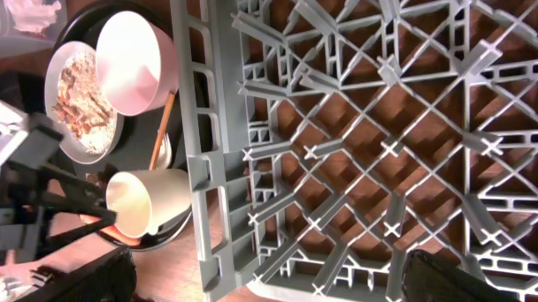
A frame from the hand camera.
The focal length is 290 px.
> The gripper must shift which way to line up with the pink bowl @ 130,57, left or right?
left
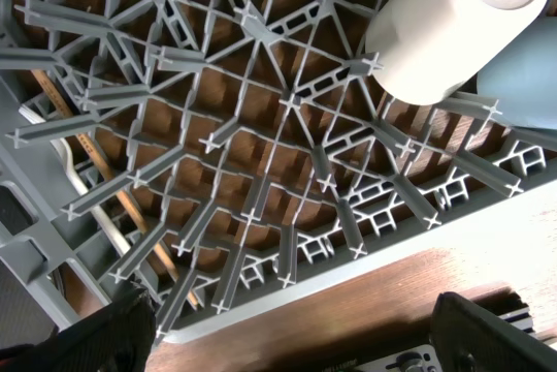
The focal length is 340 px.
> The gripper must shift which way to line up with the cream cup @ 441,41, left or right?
right
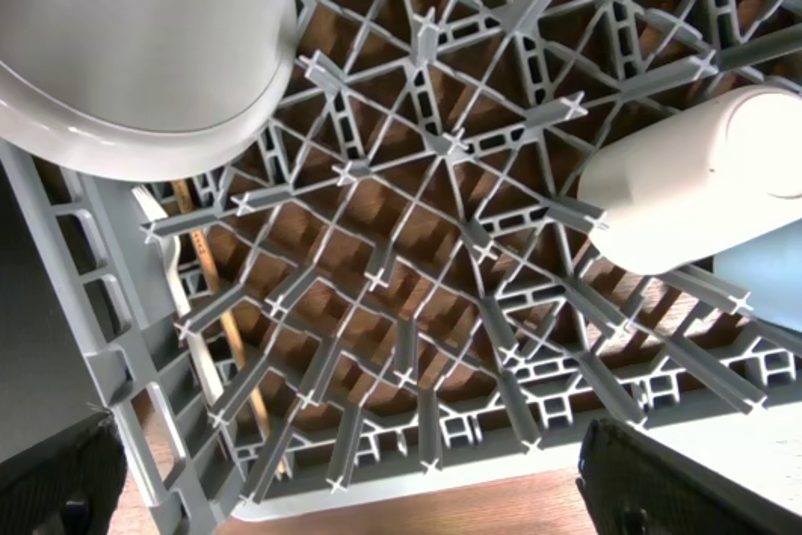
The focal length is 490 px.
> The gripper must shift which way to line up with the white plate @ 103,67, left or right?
left
